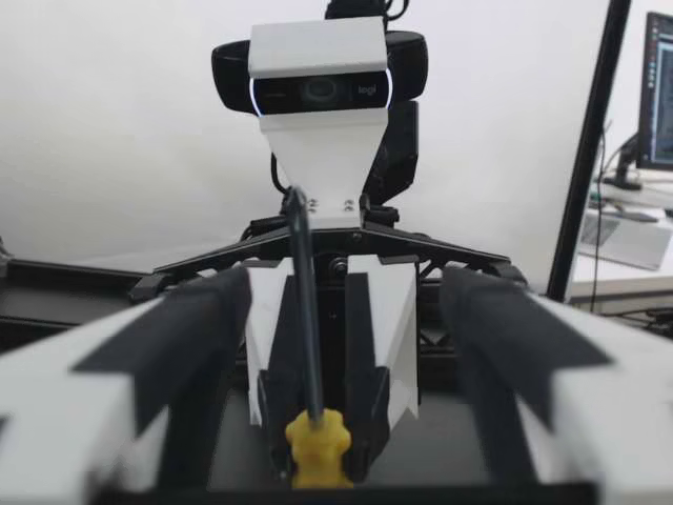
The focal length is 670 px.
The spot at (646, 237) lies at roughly 1.349 metres from the camera.
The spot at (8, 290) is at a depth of 0.782 metres.
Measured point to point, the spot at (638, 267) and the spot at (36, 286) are 0.926 metres apart.
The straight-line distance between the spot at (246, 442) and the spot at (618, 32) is 0.600 metres.
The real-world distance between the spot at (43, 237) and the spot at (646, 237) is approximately 1.098 metres.
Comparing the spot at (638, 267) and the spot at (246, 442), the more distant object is the spot at (638, 267).
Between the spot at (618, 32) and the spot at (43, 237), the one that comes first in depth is the spot at (618, 32).
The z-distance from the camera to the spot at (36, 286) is 0.802 metres.
